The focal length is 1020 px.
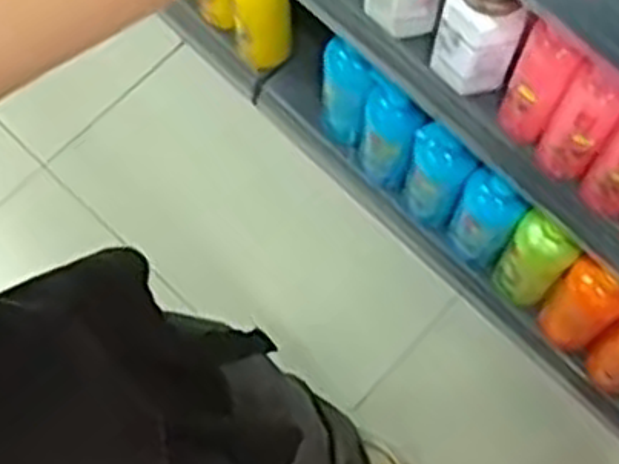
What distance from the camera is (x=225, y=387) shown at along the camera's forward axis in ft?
2.193

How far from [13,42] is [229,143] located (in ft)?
3.929

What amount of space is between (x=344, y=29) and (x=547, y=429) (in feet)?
2.023

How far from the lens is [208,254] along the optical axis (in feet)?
5.293

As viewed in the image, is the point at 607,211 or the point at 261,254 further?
the point at 261,254

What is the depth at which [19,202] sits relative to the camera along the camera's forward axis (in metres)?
1.582

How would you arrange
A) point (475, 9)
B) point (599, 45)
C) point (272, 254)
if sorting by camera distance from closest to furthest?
point (599, 45)
point (475, 9)
point (272, 254)

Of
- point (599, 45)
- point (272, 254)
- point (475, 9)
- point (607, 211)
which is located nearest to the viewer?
point (599, 45)

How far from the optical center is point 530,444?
139.8cm

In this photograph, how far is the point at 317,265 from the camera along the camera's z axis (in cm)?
157.3

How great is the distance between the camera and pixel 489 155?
116.6cm

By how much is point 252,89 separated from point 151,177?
0.781ft

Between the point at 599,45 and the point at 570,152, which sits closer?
the point at 599,45

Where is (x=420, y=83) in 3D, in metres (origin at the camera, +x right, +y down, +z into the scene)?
(0.125, -0.168, 1.136)

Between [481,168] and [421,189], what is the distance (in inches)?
4.46

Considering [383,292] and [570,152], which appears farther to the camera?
[383,292]

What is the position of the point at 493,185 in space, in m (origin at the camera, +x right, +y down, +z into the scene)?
(0.218, -0.055, 1.188)

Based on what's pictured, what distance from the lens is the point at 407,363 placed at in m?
1.489

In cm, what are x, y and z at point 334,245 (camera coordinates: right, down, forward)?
(3.9, 1.9, 157.1)

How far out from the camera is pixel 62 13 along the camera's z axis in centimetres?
41.9

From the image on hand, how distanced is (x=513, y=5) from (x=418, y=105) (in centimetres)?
24.2

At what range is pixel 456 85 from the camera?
42.31 inches

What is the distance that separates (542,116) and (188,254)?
0.748 metres
